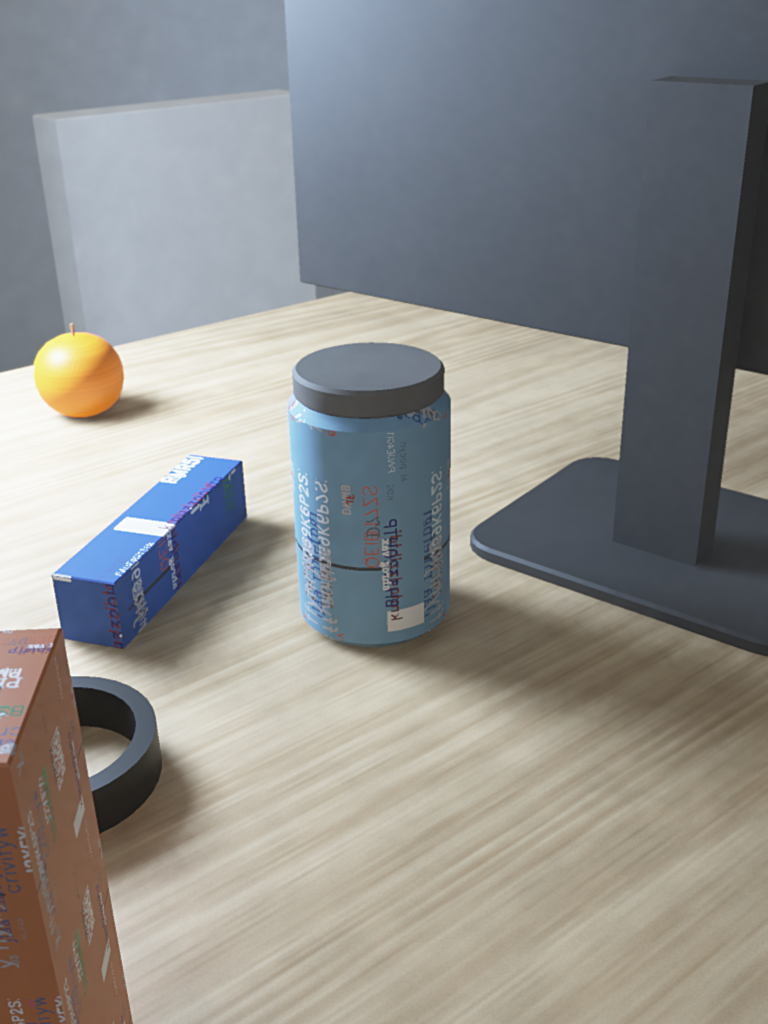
the depth at the box at 149,551, in mm? Roughly is fine.
630

Guess how far the jar at 371,491 is from the lens. Measure in mm. Roughly is fine.
563

How far off is the jar at 371,491 from the box at 149,551, in mm? Roughly is fine.
147

How far is the spot at 92,749 from me, looking through this camera, in mm? Roughly is fine.
539

If I'm looking through this camera, how far away is the spot at 277,737, in mm? Roughly is fine.
544

What is the distance between the spot at 494,200 and the spot at 726,257, measured point to point, in mm? Roughly is fine.
165

Give the 3D distance separating the spot at 657,395 and the spot at 688,630. Measure in mm. Roughly is fine.
135

From where this photo was taken, how far away is the spot at 593,756, in mm? Roughly is fine.
526

